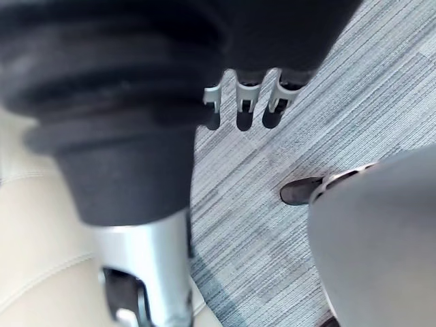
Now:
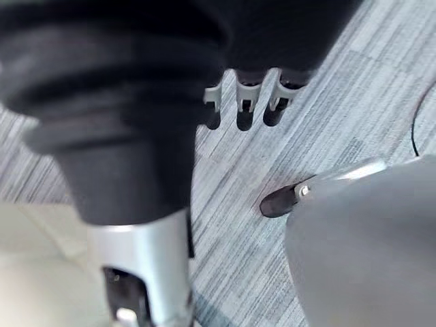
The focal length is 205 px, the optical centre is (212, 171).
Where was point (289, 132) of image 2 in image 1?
[331, 123]
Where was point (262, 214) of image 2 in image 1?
[281, 199]
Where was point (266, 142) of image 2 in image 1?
[304, 128]
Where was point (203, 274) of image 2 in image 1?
[207, 240]
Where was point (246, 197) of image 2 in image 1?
[268, 179]
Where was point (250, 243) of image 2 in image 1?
[261, 223]
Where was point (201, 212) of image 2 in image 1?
[220, 183]
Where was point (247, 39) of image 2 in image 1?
on the gripper
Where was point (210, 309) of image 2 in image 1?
[206, 272]
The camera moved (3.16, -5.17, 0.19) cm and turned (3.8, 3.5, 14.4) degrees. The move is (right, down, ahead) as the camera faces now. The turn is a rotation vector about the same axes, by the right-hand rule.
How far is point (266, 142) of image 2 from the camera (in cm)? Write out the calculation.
Same point in image 1: (304, 128)
Lens distortion: small
Corrected for the turn = (304, 128) rotated by (-3.8, -3.5, -14.4) degrees = (277, 124)
Shift in y = 124 − 142 = -18 px
Pixels from centre = 124 − 171 = -47 px
Depth = (focal length × move down − pixels from centre × move ahead) / shift = (205 × (-5.17) − (-47) × 0.19) / (-18) = (-1059.85 − (-8.93)) / (-18) = -1050.92 / (-18) = 58.4 cm
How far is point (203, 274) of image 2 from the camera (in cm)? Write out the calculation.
Same point in image 1: (207, 240)
Lens distortion: small
Corrected for the turn = (207, 240) rotated by (-3.8, -3.5, -14.4) degrees = (214, 256)
Shift in y = 256 − 274 = -18 px
Pixels from centre = 256 − 171 = 85 px
Depth = (focal length × move down − pixels from centre × move ahead) / shift = (205 × (-5.17) − 85 × 0.19) / (-18) = (-1059.85 − 16.15) / (-18) = -1076 / (-18) = 59.8 cm
